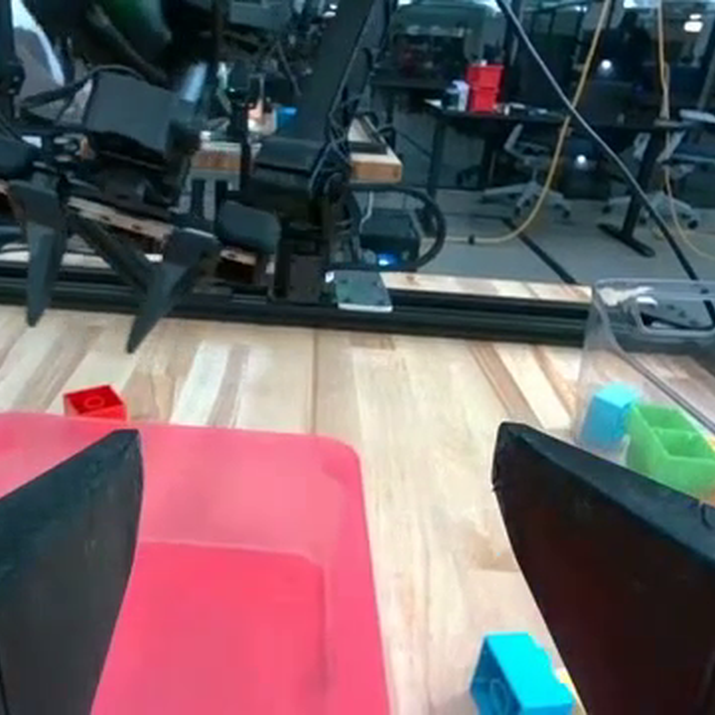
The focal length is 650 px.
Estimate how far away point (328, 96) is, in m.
0.535
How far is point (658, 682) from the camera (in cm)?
6.9
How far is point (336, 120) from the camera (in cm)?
54.0
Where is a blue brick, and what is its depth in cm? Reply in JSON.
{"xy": [509, 648], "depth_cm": 24.9}
